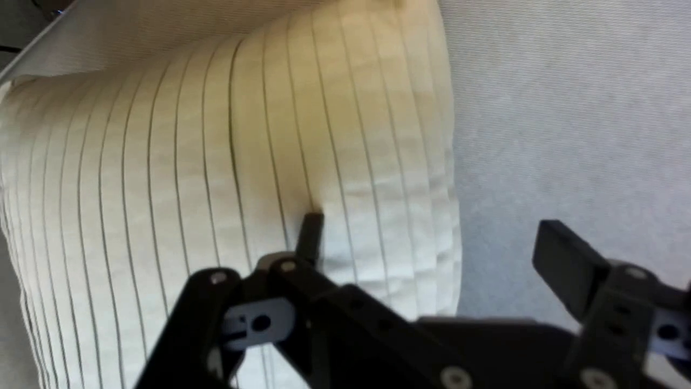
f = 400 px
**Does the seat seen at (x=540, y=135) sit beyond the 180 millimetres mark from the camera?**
Yes

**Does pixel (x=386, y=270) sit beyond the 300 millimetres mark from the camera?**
No

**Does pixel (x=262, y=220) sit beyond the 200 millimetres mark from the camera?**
No

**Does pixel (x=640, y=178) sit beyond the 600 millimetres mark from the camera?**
No

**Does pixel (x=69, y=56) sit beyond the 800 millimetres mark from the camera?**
No

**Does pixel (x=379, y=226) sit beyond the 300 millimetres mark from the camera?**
No

